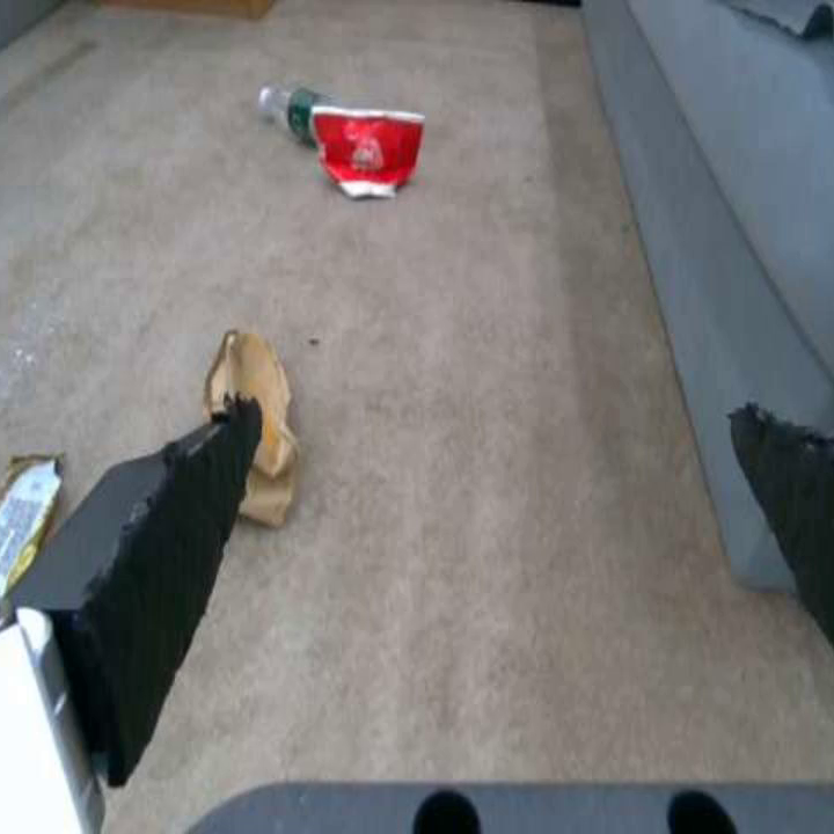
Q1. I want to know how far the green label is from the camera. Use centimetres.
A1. approx. 93.3 cm

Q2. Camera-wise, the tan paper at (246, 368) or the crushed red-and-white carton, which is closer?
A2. the tan paper

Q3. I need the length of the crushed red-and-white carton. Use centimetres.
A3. approx. 14.9 cm

